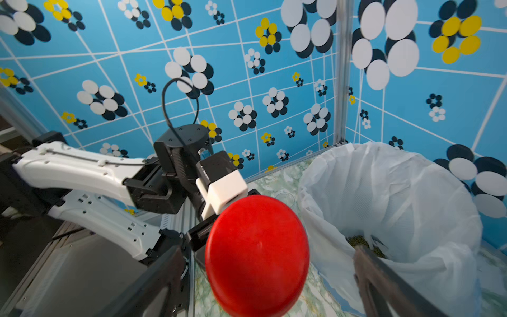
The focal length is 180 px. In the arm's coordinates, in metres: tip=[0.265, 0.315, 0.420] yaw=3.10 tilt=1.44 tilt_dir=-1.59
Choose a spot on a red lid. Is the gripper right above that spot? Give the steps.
Red lid: pixel (257, 250)
Going straight down, the gripper lands at: (265, 259)
Offset right in the picture ≈ -0.004 m
Offset up in the picture ≈ 0.004 m
Picture right, in the arm's axes = (cos(yaw), sin(yaw)) = (cos(3.10), sin(3.10)) = (-0.999, 0.042)
Picture up, in the arm's axes = (-sin(yaw), cos(yaw)) = (-0.042, -0.999)
Move = offset right × picture right + offset up × picture up = -0.004 × (-0.999, 0.042) + 0.004 × (-0.042, -0.999) = (0.004, -0.004) m
Goal = tip + move = (0.265, 0.315) + (0.004, -0.004) = (0.269, 0.311) m
Distance to move = √(0.004² + (-0.004)²) = 0.006 m
Lined up (within 0.02 m)? 0.006 < 0.02, so yes
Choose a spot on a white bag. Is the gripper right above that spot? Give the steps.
White bag: pixel (374, 190)
Going straight down, the gripper lands at: (265, 259)
Offset right in the picture ≈ 0.210 m
Offset up in the picture ≈ 0.235 m
Picture right, in the arm's axes = (cos(yaw), sin(yaw)) = (cos(3.10), sin(3.10)) = (-0.999, 0.042)
Picture up, in the arm's axes = (-sin(yaw), cos(yaw)) = (-0.042, -0.999)
Move = offset right × picture right + offset up × picture up = 0.210 × (-0.999, 0.042) + 0.235 × (-0.042, -0.999) = (-0.220, -0.226) m
Goal = tip + move = (0.265, 0.315) + (-0.220, -0.226) = (0.045, 0.089) m
Distance to move = √((-0.220)² + (-0.226)²) = 0.315 m
Lined up (within 0.02 m)? 0.315 ≥ 0.02, so no
